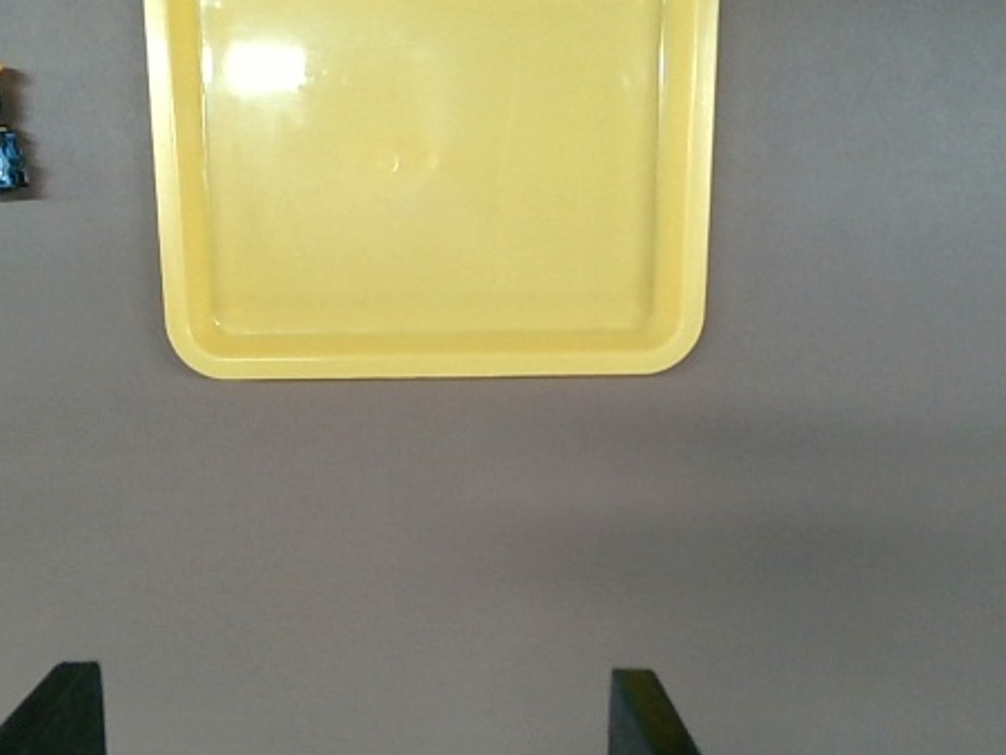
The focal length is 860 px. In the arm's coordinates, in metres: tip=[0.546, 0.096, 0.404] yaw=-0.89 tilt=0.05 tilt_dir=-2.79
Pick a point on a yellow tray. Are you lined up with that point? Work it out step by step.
Yellow tray: pixel (432, 134)
Going straight down, the gripper lands at: (408, 368)
Gap right in the image ≈ 0.017 m
Gap up in the image ≈ 0.146 m
Image right, in the arm's axes = (cos(yaw), sin(yaw)) = (cos(-0.89), sin(-0.89)) = (0.629, -0.777)
Image up, in the arm's axes = (-sin(yaw), cos(yaw)) = (0.777, 0.629)
Move = gap right * image right + gap up * image up = 0.017 * (0.629, -0.777) + 0.146 * (0.777, 0.629) = (0.124, 0.079) m
Target = tip + move = (0.546, 0.096) + (0.124, 0.079) = (0.670, 0.175) m
Distance to move = sqrt(0.124^2 + 0.079^2) = 0.147 m
Lined up (within 0.02 m)? 0.147 >= 0.02, so no
